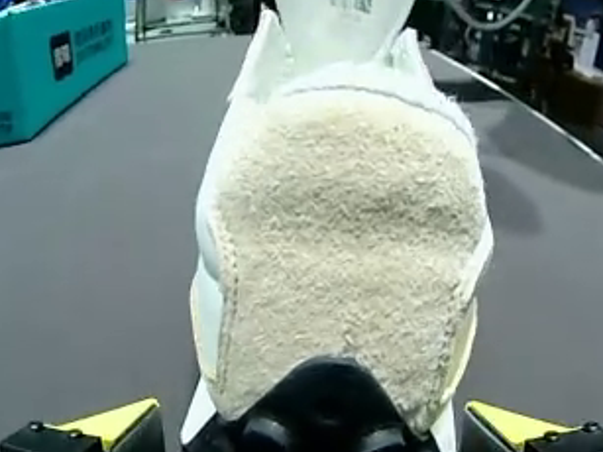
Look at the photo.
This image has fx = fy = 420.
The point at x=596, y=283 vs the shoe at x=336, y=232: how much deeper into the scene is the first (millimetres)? Around 121 mm.
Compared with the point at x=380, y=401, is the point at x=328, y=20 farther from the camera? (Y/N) Y.
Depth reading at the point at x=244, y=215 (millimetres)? Around 81 mm.
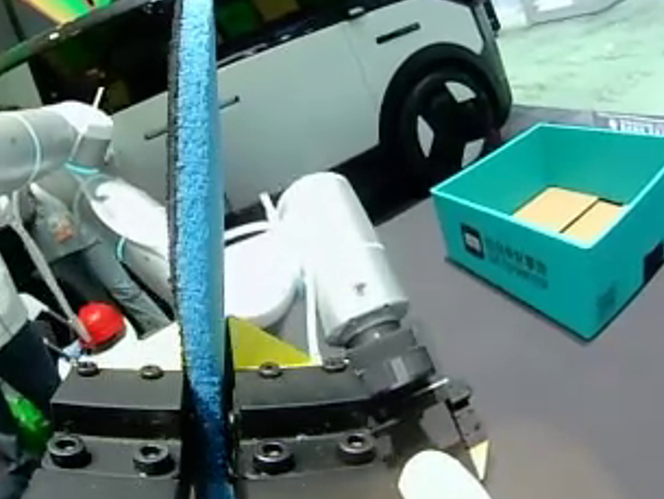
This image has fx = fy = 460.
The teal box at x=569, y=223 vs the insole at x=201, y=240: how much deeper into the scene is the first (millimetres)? Around 671 mm.
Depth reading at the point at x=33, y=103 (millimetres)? Around 2169 mm.
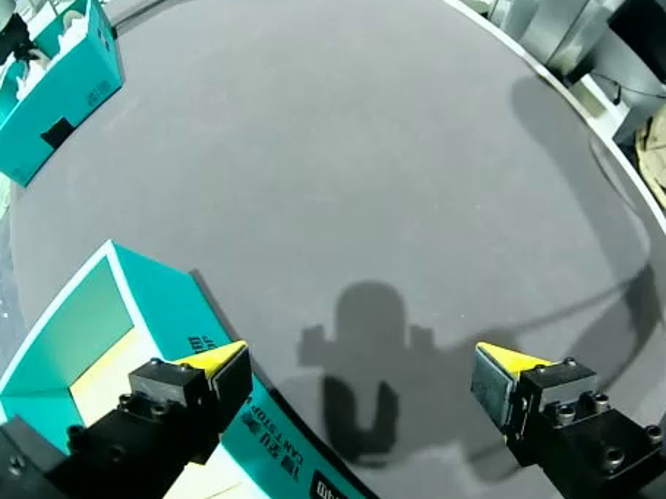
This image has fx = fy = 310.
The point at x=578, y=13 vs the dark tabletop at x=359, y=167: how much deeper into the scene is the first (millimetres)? Around 55 mm.
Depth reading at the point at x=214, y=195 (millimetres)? Around 345 mm.
